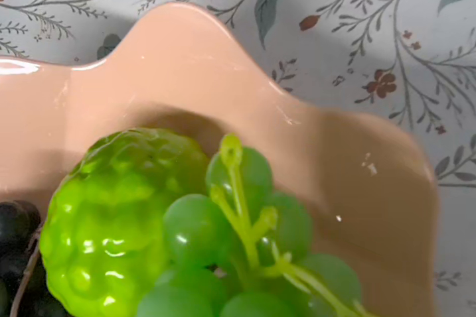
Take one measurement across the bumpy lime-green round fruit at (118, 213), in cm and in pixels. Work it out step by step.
Real size ≈ 7.1 cm
Edges: (69, 311), (161, 129)
Apparent size = sqrt((161 - 69)^2 + (311 - 129)^2) = 204 px
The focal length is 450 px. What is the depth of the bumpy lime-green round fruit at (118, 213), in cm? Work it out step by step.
Depth = focal length * real size / apparent size = 450 * 7.1 / 204 = 15.7 cm
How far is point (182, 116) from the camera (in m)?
0.20
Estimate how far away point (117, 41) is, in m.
0.26
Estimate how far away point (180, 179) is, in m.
0.16
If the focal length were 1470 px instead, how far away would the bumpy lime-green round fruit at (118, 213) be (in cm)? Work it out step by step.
Depth = focal length * real size / apparent size = 1470 * 7.1 / 204 = 51.2 cm
